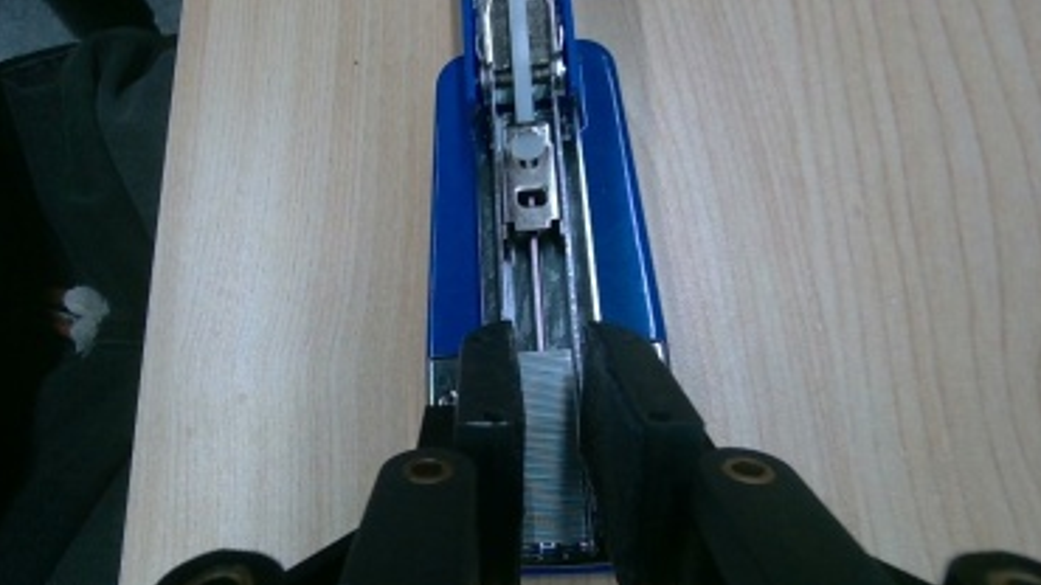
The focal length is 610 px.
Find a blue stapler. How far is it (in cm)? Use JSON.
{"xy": [541, 254], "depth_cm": 13.1}
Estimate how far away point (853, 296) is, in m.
0.148
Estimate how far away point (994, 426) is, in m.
0.137
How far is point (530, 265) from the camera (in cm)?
12.9
